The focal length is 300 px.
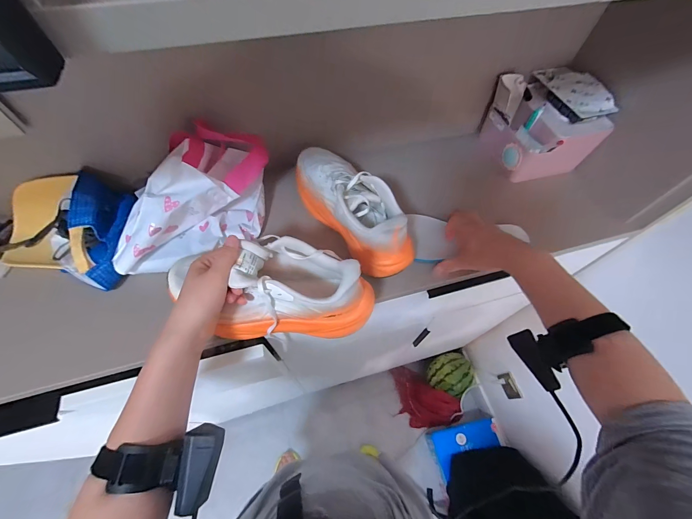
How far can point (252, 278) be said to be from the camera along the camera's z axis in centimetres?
35.2

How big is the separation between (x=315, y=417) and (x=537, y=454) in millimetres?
889

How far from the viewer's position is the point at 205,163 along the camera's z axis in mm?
479

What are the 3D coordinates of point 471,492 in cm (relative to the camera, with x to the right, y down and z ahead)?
(48.6, 90.0, 115.1)

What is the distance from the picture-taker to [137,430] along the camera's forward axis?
0.278 m

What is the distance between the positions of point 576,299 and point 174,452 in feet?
1.468

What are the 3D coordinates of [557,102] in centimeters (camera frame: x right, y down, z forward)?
(37.2, -27.7, 52.6)

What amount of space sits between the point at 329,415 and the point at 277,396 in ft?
1.461

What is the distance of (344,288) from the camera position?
0.331 metres

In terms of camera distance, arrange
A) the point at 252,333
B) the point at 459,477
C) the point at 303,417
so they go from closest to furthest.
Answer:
the point at 252,333 < the point at 459,477 < the point at 303,417

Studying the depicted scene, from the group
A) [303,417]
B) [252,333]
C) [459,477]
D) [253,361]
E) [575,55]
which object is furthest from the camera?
[303,417]

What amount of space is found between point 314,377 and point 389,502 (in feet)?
2.470

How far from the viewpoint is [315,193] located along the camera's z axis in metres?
0.486

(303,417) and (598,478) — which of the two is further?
(303,417)

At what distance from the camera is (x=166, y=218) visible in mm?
411

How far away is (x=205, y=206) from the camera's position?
44.7 centimetres

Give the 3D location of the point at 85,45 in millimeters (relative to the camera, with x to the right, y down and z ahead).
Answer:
(-114, -94, 130)

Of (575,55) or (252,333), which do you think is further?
(575,55)

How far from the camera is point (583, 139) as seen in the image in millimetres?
553

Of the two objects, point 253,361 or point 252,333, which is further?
point 253,361

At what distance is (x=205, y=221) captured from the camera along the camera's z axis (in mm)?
466

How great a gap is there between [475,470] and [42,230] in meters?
1.503

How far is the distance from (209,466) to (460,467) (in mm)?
1277
